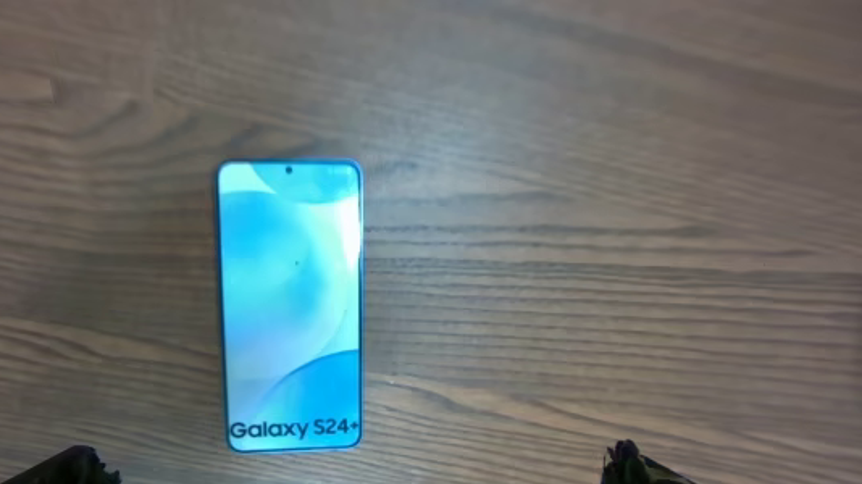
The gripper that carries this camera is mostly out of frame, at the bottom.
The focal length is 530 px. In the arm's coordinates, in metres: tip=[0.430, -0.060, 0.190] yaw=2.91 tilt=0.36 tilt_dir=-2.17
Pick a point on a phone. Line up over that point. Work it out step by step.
Phone: at (289, 200)
Where the gripper would land: (311, 312)
Gap right in the image ≈ -0.012 m
Gap up in the image ≈ 0.059 m
Image right, in the arm's axes = (cos(yaw), sin(yaw)) = (cos(2.91), sin(2.91)) = (-0.973, 0.230)
Image up, in the arm's axes = (-sin(yaw), cos(yaw)) = (-0.230, -0.973)
Move = gap right * image right + gap up * image up = -0.012 * (-0.973, 0.230) + 0.059 * (-0.230, -0.973) = (-0.002, -0.060) m
Goal = tip + move = (0.430, -0.060) + (-0.002, -0.060) = (0.428, -0.120) m
Distance to move = sqrt((-0.002)^2 + (-0.060)^2) = 0.060 m
Lined up before moving (within 0.02 m)? 0.060 >= 0.02, so no
